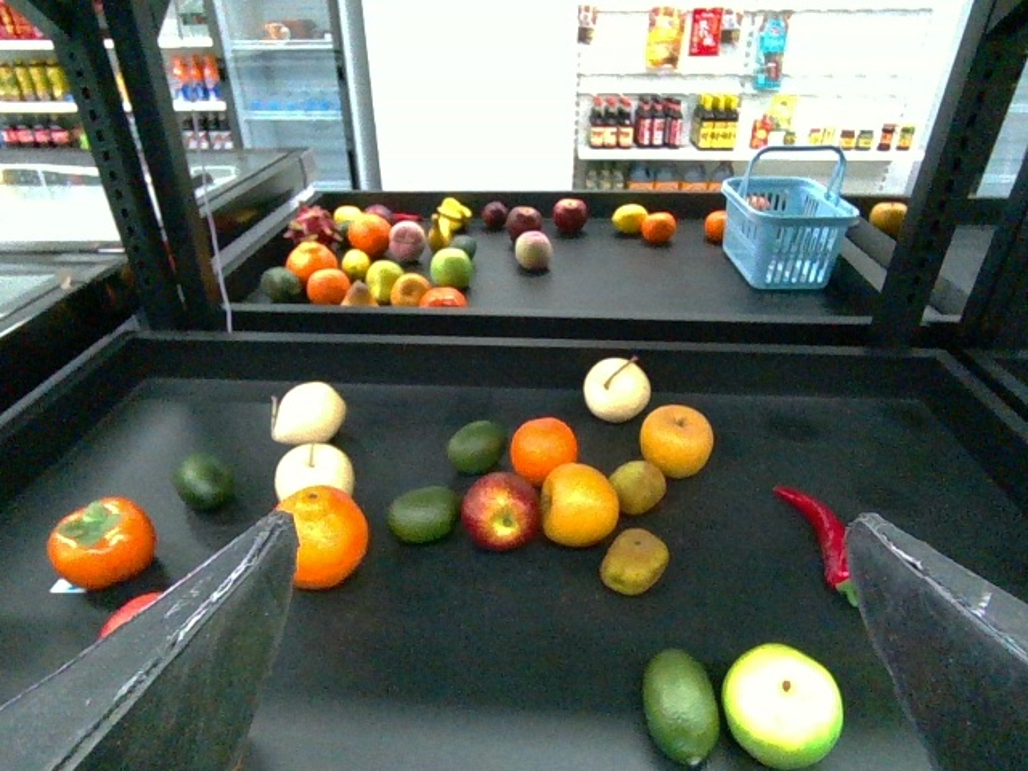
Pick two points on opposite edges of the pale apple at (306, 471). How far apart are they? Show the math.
Real size ≈ 8.4 cm
Edges: (275, 474), (351, 467)
Size in the image = √((351 − 275)² + (474 − 467)²) = 76 px
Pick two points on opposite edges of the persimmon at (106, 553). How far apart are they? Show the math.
Real size ≈ 8.3 cm
Edges: (83, 506), (121, 582)
Size in the image = √((121 − 83)² + (582 − 506)²) = 85 px
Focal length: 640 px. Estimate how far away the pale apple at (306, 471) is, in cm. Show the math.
Depth = focal length × real size ÷ size in the image = 640 × 8.4 ÷ 76 = 70.7 cm
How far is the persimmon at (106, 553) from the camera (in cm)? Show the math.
Depth = focal length × real size ÷ size in the image = 640 × 8.3 ÷ 85 = 62.5 cm
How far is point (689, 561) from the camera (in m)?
0.658
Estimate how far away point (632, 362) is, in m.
0.891
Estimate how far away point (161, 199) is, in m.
0.897
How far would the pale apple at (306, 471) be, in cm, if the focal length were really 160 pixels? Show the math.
Depth = focal length × real size ÷ size in the image = 160 × 8.4 ÷ 76 = 17.7 cm
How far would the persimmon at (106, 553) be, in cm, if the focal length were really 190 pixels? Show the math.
Depth = focal length × real size ÷ size in the image = 190 × 8.3 ÷ 85 = 18.6 cm
